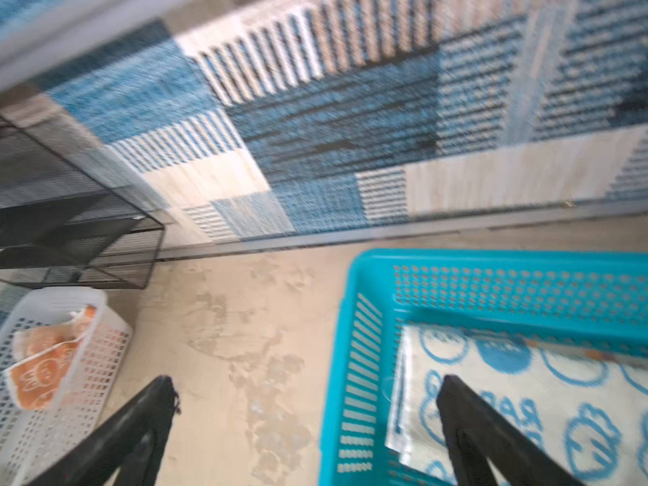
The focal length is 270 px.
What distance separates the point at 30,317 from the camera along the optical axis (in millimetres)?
517

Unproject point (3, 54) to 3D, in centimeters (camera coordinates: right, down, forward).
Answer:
(-30.9, -17.0, 24.1)

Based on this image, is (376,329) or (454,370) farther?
(376,329)

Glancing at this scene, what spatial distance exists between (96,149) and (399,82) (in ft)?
1.47

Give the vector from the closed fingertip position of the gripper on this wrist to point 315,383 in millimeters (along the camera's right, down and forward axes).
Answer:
(-6, 134, 290)

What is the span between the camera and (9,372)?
0.47 meters

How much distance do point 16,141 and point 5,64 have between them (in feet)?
0.72

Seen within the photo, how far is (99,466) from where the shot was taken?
0.195 feet

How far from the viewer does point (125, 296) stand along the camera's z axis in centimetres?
58.0

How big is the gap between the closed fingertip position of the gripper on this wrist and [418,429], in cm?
25.1

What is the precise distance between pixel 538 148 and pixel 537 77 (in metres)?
0.09

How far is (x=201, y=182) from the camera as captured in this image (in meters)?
0.45

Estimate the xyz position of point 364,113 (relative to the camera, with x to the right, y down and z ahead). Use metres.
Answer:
(0.048, -0.146, 0.331)

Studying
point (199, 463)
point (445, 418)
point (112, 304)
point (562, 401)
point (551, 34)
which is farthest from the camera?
point (112, 304)

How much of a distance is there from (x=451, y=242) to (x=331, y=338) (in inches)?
8.89

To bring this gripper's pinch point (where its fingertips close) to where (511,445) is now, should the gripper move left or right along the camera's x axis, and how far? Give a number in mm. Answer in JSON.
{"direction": "right", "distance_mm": 52}

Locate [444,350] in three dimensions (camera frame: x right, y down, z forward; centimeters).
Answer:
(13.3, 11.2, 31.6)

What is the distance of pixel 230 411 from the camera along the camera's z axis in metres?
0.40

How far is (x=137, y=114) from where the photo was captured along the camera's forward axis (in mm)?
348

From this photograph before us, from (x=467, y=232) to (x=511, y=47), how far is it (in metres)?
0.23

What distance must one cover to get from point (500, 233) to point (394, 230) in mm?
150

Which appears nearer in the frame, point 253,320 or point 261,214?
point 253,320

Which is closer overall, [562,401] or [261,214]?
[562,401]

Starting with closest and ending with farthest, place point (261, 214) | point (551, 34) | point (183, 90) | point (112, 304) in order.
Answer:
1. point (551, 34)
2. point (183, 90)
3. point (261, 214)
4. point (112, 304)

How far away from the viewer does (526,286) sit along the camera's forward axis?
30.8cm

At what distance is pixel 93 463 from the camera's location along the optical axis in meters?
0.06

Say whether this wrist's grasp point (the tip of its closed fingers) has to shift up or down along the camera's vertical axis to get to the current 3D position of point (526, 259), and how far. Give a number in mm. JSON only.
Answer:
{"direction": "up", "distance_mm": 34}
